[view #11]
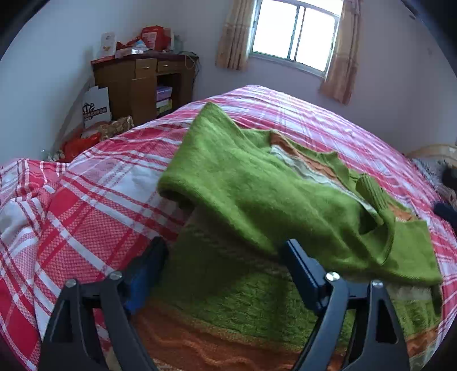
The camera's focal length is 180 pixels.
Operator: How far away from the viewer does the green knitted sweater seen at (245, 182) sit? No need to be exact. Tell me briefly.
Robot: Depth: 13 centimeters.
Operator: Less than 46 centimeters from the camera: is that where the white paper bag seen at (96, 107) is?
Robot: No
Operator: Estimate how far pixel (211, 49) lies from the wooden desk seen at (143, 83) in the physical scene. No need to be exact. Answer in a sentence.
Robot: They're about 109 centimeters apart.
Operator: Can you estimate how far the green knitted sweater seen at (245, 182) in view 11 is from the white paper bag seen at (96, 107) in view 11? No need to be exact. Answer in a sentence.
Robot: The distance is about 169 centimeters.
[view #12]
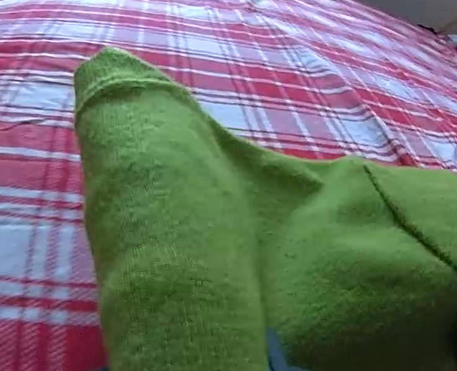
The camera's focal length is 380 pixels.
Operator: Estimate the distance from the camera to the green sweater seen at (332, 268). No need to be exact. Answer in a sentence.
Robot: Its depth is about 14 centimeters.
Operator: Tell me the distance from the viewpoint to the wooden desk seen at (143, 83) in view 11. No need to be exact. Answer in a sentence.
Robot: I'd estimate 112 centimeters.
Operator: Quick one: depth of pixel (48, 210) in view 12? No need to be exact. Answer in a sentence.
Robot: It's about 21 centimeters away.
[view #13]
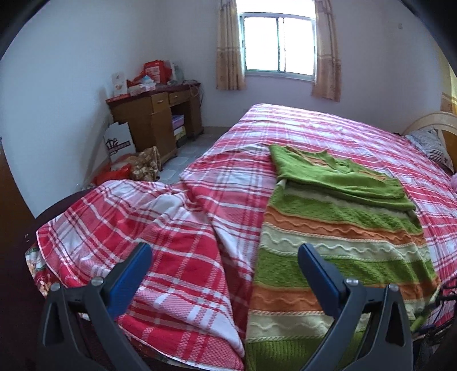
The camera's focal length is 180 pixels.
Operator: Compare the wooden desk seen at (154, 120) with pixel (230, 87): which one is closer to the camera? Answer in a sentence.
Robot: It's the wooden desk seen at (154, 120).
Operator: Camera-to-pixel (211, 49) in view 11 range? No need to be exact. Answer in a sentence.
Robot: It's about 158 centimeters away.
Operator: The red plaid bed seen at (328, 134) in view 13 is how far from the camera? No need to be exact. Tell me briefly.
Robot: Around 68 centimeters.
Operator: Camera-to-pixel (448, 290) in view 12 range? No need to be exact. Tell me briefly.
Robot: Close to 11 centimeters.
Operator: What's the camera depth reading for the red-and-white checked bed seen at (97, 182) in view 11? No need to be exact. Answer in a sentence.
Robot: I'd estimate 15 centimeters.
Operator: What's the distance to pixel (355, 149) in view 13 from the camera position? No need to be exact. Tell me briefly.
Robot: Approximately 55 centimeters.
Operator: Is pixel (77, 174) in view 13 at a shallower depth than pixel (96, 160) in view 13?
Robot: Yes
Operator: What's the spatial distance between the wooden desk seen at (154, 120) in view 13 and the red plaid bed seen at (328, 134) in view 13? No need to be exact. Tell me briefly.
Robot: About 139 centimeters.
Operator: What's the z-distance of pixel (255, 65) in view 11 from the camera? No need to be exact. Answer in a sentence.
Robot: Its depth is about 161 centimeters.
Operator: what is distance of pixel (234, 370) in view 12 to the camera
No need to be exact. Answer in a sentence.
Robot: That's 8 centimeters.
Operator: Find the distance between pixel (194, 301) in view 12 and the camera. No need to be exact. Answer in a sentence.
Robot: It's roughly 9 centimeters from the lens.
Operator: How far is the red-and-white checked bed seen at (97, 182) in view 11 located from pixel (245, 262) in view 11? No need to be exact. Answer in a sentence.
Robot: My estimate is 16 centimeters.
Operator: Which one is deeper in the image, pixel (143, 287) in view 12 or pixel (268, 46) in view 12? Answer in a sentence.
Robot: Pixel (268, 46) in view 12 is further.
